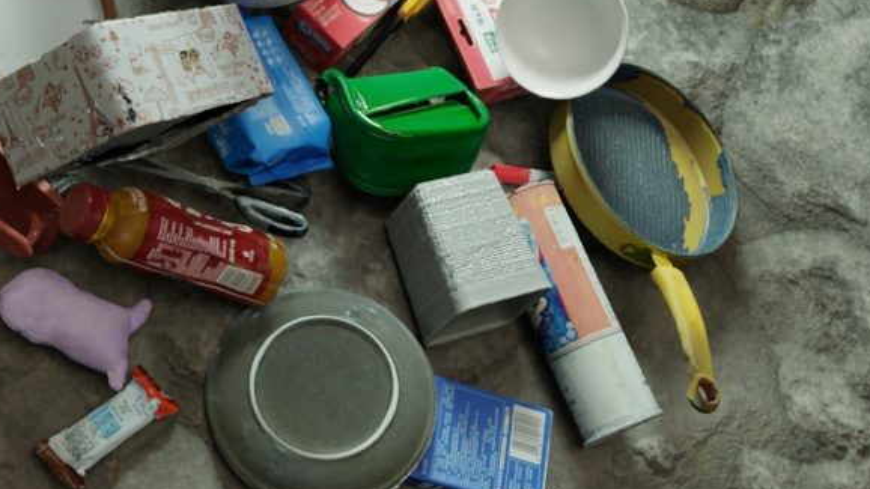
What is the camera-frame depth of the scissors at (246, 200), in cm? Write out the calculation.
Edges: (109, 166), (301, 208)
Physical size across the view ≈ 15.4 cm
Size in pixels = √((301 − 109)² + (208 − 166)²) = 197 px
Focal length ≈ 1380 px
Depth = focal length × physical size / size in pixels = 1380 × 15.4 / 197 = 107.9 cm
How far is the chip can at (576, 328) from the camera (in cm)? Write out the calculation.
Edges: (512, 192), (624, 431)
Physical size across the view ≈ 22.1 cm
Size in pixels = √((624 − 512)² + (431 − 192)²) = 264 px
Depth = focal length × physical size / size in pixels = 1380 × 22.1 / 264 = 115.5 cm
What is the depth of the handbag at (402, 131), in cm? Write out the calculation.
Edges: (328, 116), (489, 117)
Physical size across the view ≈ 13.6 cm
Size in pixels = √((489 − 328)² + (117 − 116)²) = 161 px
Depth = focal length × physical size / size in pixels = 1380 × 13.6 / 161 = 116.6 cm
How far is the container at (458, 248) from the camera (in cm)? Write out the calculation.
Edges: (435, 179), (487, 331)
Physical size across the view ≈ 13.1 cm
Size in pixels = √((487 − 435)² + (331 − 179)²) = 161 px
Depth = focal length × physical size / size in pixels = 1380 × 13.1 / 161 = 112.3 cm
